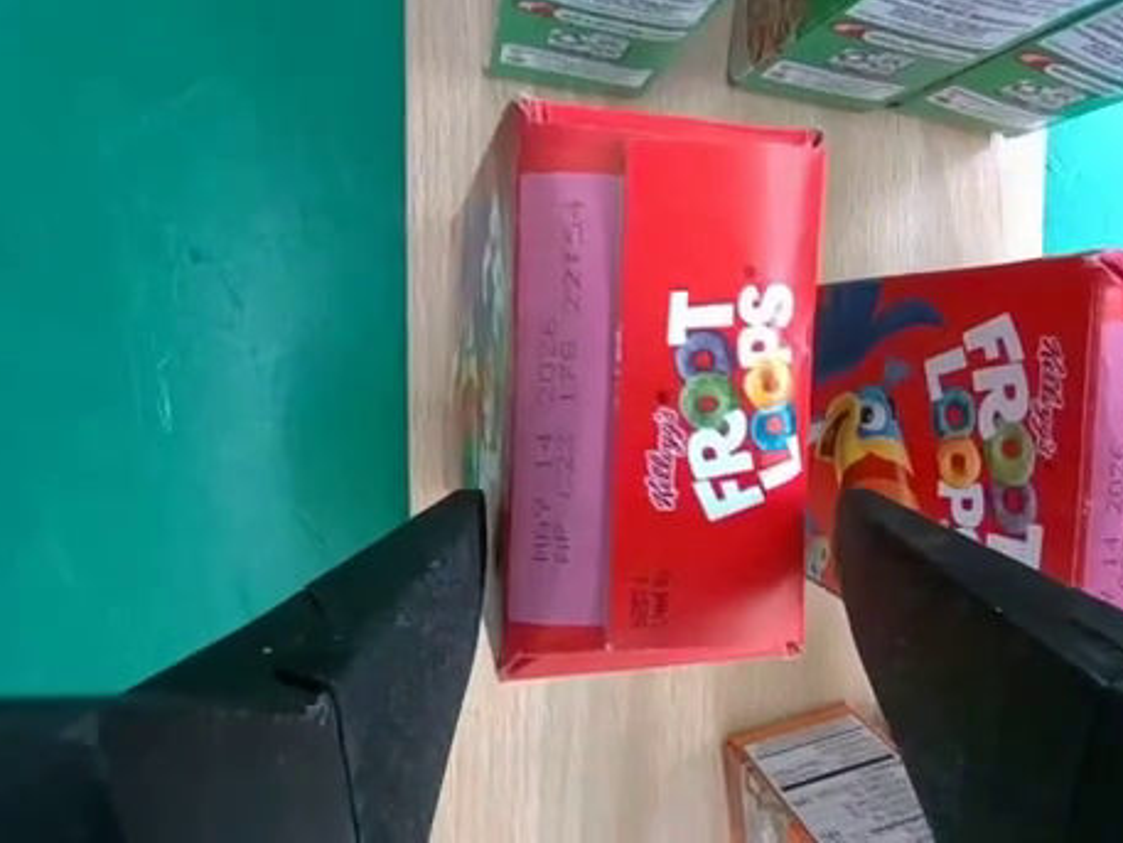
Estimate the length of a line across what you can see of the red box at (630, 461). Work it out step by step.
Actual span ~ 6.9 cm
Edges: (620, 670), (648, 115)
Span in pixels = sqrt((648 - 620)**2 + (670 - 115)**2) = 556 px
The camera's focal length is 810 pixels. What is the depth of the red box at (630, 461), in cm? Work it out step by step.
Distance from the camera = focal length * actual span / span in pixels = 810 * 6.9 / 556 = 10.1 cm
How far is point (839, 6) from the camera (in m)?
0.168
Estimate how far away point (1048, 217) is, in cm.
30.5
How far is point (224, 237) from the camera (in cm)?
23.9
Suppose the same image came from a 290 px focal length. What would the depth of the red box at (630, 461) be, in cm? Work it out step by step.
Distance from the camera = focal length * actual span / span in pixels = 290 * 6.9 / 556 = 3.6 cm
